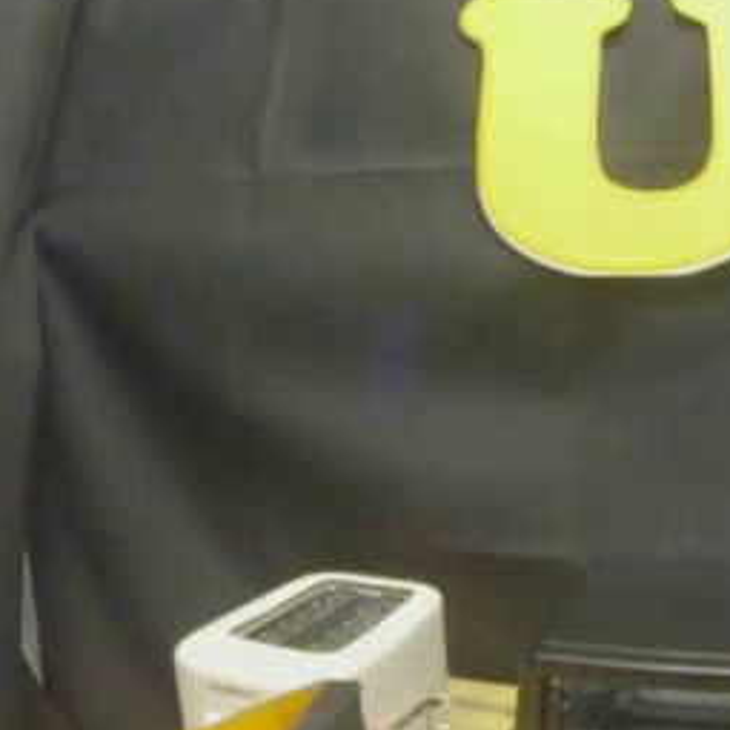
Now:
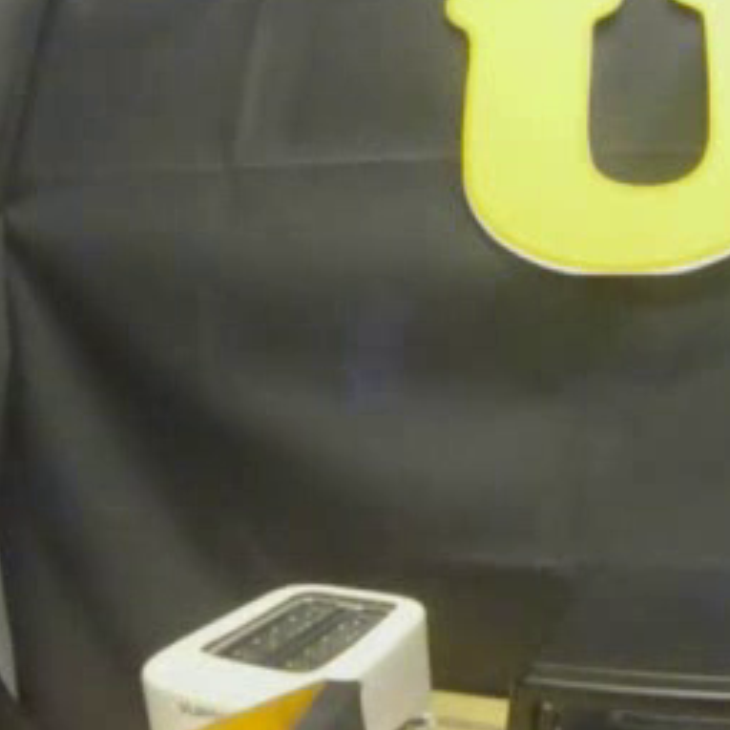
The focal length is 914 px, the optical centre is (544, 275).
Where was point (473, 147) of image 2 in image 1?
[488, 154]
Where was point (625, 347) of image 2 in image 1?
[632, 346]
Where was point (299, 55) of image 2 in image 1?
[318, 67]
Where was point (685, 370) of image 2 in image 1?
[690, 368]
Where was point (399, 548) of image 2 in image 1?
[416, 538]
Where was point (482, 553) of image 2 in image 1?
[495, 544]
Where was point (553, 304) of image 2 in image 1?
[563, 305]
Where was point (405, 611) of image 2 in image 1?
[421, 597]
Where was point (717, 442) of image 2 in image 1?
[720, 436]
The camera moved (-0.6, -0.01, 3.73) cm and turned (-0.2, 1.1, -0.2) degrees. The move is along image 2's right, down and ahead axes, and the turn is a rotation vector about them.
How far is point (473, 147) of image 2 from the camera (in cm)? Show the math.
In image 1: (488, 154)
Lens distortion: too large to triangulate
Estimated depth: about 84.0 cm
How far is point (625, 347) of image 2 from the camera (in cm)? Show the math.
In image 1: (632, 346)
Lens distortion: too large to triangulate
Estimated depth: about 79.9 cm
